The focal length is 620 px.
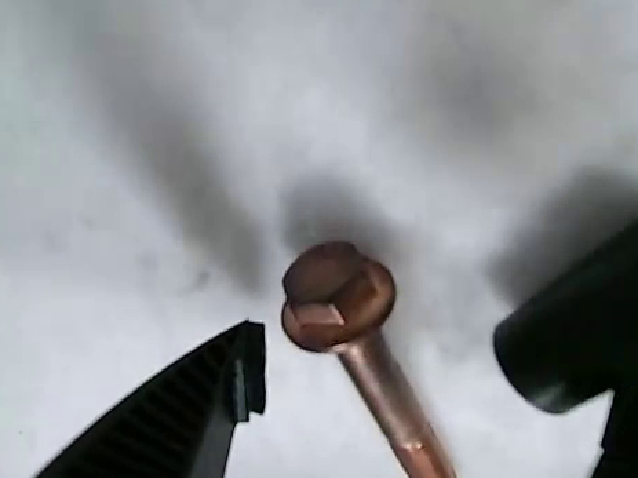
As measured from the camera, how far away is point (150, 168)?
11.1 cm

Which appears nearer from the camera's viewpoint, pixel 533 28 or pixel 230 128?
pixel 533 28

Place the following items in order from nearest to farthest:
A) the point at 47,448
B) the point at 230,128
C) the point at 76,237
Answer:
1. the point at 230,128
2. the point at 76,237
3. the point at 47,448

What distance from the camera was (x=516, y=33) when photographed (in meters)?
0.083

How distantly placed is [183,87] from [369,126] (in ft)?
0.100

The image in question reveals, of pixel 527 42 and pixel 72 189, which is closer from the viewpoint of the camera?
pixel 527 42

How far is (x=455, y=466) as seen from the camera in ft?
0.456

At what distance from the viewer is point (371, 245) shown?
0.356ft

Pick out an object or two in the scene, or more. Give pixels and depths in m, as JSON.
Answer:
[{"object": "copper bolt", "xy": [338, 302], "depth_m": 0.104}, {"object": "loose black sleeve", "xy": [618, 307], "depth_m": 0.087}, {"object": "white table", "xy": [61, 128], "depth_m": 0.111}]

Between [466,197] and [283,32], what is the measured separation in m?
0.037

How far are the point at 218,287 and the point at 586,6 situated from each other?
8.0 cm

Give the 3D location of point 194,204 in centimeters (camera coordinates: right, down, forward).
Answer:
(-2.3, -0.6, 11.3)

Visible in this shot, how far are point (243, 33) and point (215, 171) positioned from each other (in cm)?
2.5

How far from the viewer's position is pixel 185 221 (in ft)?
0.382

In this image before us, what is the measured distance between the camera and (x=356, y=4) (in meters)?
0.085

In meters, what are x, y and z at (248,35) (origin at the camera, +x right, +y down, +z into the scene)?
(-0.010, -0.030, 0.092)

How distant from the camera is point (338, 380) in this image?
0.132 m

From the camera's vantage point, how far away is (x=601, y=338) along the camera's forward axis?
0.294ft
